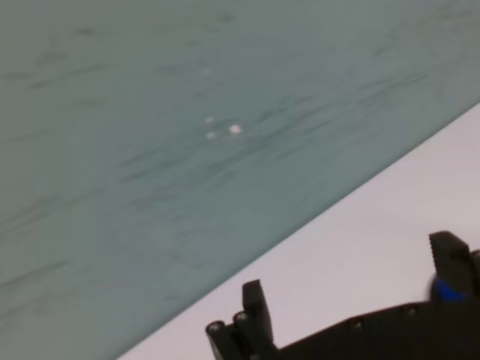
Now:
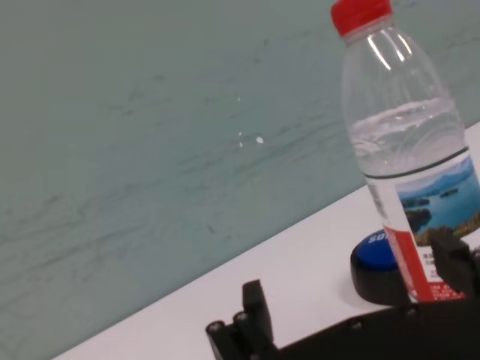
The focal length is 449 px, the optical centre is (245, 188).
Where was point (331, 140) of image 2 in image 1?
[325, 128]
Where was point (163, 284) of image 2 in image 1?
[108, 346]
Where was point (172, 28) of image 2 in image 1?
out of view
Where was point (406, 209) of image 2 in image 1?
out of view
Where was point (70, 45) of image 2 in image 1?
out of view
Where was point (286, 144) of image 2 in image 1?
[272, 134]
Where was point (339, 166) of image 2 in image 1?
[334, 161]
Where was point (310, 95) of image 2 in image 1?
[300, 68]
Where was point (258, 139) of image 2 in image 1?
[233, 127]
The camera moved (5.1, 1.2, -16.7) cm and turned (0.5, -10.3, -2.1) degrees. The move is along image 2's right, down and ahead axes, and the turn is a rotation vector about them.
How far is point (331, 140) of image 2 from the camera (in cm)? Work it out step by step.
Match in image 1: (325, 128)
Lens distortion: small
Corrected for the turn = (325, 128) rotated by (-0.5, 10.3, 2.1) degrees = (414, 134)
Parallax in x = 414 − 331 = 83 px
Pixels from centre = 414 − 245 = 169 px
Depth = (focal length × move right − pixels from centre × move ahead) ÷ parallax = (449 × 5.1 − 169 × (-16.7)) ÷ 83 = (2289.9 − (-2822.3)) ÷ 83 = 5112.2 ÷ 83 = 61.6 cm
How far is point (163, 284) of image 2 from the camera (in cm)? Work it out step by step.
Match in image 1: (108, 346)
Lens distortion: small
Corrected for the turn = (108, 346) rotated by (-0.5, 10.3, 2.1) degrees = (187, 341)
Parallax in y = 341 − 284 = 57 px
Pixels from centre = 341 − 188 = 153 px
Depth = (focal length × move down − pixels from centre × move ahead) ÷ parallax = (449 × 1.2 − 153 × (-16.7)) ÷ 57 = (538.8 − (-2555.1)) ÷ 57 = 3093.9 ÷ 57 = 54.3 cm
